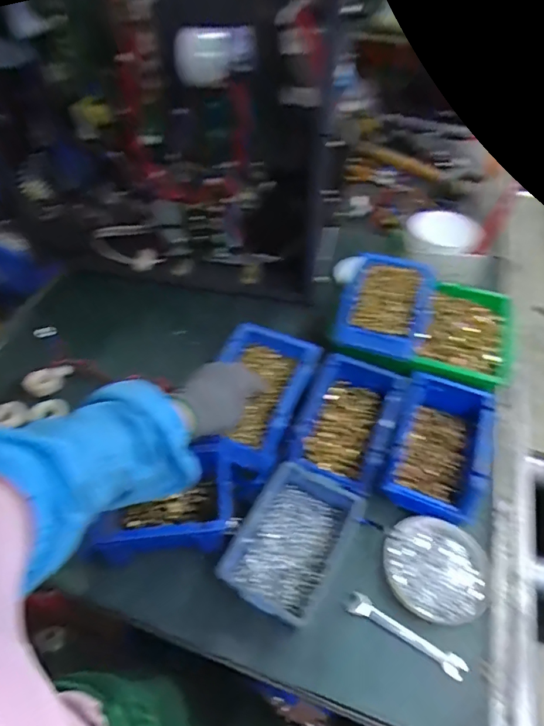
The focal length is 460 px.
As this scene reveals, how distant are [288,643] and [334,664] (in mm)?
49

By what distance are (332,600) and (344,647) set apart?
43mm

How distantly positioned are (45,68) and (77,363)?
420 millimetres

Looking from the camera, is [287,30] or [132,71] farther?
[132,71]

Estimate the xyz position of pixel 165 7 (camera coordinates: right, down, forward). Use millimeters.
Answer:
(-133, -441, 567)

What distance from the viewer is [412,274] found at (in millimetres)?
663

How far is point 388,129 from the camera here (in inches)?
46.90

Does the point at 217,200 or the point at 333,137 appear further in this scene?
the point at 217,200

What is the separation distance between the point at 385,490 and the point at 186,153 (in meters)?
0.559

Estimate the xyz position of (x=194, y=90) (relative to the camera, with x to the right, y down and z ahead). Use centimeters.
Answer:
(-10.3, -36.5, 61.3)

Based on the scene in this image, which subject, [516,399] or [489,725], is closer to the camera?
[489,725]

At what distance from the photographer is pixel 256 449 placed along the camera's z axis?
0.547 meters

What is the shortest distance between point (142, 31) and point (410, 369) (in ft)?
1.815

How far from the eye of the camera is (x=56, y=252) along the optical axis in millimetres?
1089

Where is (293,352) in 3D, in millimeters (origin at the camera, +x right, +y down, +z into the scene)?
(31, -14, 643)

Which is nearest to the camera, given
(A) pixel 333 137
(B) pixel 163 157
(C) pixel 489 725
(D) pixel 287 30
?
(C) pixel 489 725

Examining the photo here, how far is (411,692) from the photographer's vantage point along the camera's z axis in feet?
1.446

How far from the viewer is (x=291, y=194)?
669mm

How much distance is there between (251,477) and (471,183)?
0.872 meters

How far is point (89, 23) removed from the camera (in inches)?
23.47

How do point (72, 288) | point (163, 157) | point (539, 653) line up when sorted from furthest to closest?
point (72, 288)
point (163, 157)
point (539, 653)

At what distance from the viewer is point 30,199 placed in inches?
52.96

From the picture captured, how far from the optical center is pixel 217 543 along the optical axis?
0.493m
